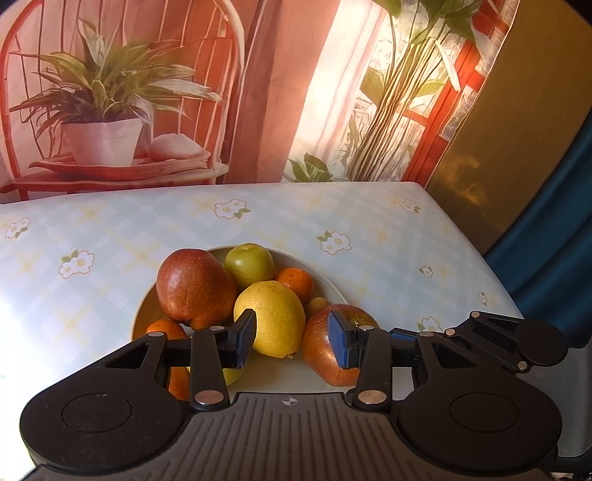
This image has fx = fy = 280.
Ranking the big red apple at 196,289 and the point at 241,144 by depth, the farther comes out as the point at 241,144.
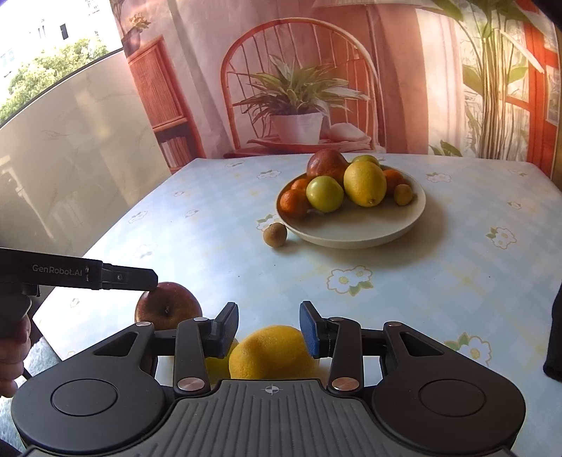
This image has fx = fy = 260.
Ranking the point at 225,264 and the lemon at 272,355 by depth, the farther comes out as the point at 225,264.
